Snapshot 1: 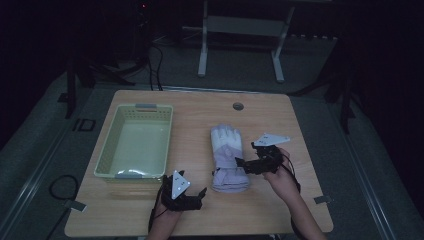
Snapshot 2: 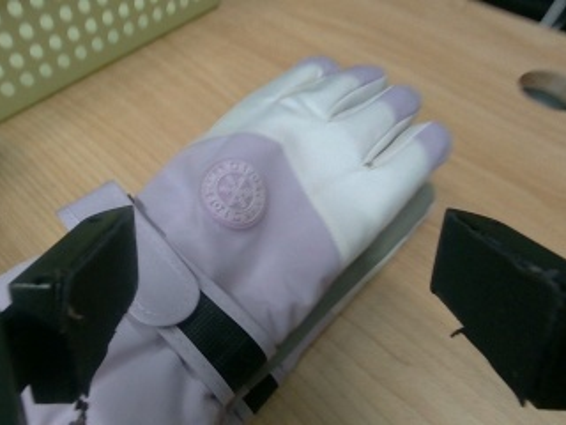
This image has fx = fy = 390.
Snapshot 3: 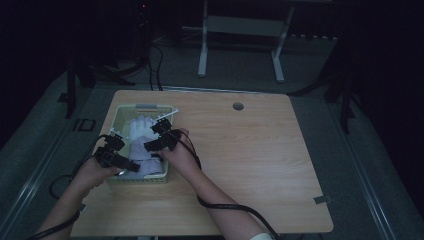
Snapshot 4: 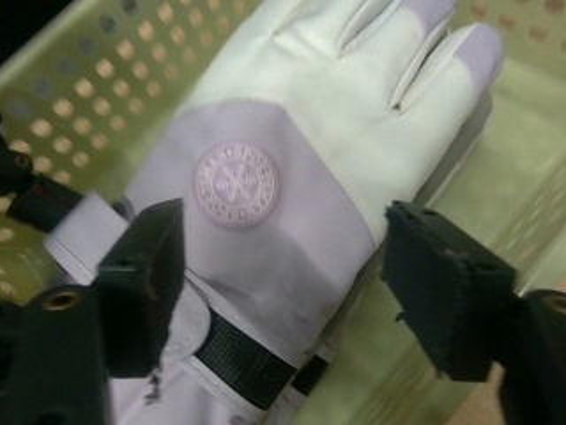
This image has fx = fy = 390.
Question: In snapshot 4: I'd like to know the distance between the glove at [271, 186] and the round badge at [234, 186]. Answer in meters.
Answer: Approx. 0.011 metres

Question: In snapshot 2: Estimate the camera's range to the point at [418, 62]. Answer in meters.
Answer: Approx. 0.335 metres

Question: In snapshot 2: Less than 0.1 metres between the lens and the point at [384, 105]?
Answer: No

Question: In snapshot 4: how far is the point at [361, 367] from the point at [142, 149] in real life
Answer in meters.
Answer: Approx. 0.173 metres

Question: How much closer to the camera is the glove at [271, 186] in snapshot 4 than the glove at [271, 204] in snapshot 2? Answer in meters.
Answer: 0.048 metres

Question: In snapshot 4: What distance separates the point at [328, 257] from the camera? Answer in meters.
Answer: Approx. 0.110 metres

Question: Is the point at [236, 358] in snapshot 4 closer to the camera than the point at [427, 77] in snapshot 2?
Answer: Yes

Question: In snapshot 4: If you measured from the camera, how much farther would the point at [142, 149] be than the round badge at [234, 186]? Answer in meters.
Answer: Approx. 0.117 metres

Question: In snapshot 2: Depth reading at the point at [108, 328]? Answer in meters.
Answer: Approx. 0.077 metres

